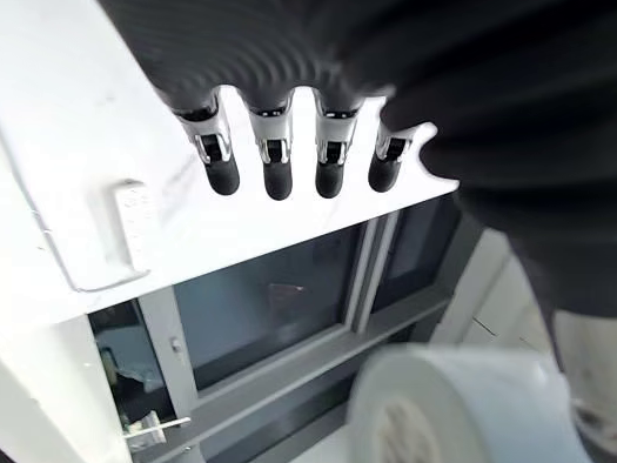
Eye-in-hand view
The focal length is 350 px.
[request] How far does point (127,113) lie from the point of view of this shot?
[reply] Around 0.649 m.
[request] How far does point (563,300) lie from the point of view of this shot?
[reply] Around 0.076 m.
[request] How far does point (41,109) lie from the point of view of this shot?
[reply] Around 0.584 m.
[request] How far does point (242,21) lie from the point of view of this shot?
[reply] Around 0.072 m.
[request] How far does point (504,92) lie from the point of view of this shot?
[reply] Around 0.058 m.
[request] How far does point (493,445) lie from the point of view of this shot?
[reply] Around 0.099 m.
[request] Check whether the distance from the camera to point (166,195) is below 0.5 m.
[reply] No.
